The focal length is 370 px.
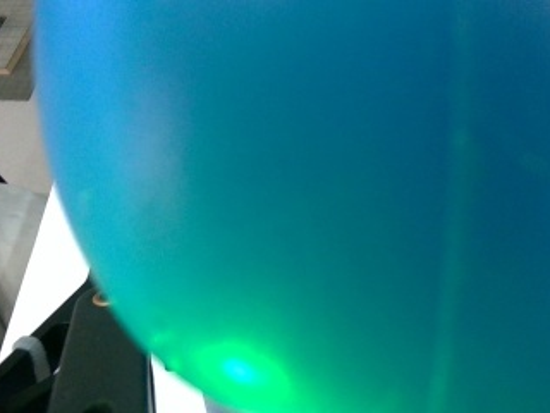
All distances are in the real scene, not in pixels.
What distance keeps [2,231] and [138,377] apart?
0.391 meters

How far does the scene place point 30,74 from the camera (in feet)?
4.202

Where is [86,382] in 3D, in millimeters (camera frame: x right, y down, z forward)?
(-30, 28, 57)

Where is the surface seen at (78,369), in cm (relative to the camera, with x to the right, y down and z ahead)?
(-3.2, 2.7, 5.9)

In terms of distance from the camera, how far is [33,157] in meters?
1.097

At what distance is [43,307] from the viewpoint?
0.231 meters

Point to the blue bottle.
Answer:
[341, 188]

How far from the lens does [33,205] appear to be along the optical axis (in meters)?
0.387

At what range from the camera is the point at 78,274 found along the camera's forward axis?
242 millimetres

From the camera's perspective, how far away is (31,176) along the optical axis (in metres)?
1.061

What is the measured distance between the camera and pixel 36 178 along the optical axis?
3.473ft

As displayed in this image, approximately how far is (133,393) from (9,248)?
383 mm

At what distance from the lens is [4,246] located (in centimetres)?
35.4

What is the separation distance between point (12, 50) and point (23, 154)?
0.535 meters

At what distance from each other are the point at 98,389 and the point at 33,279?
0.747ft
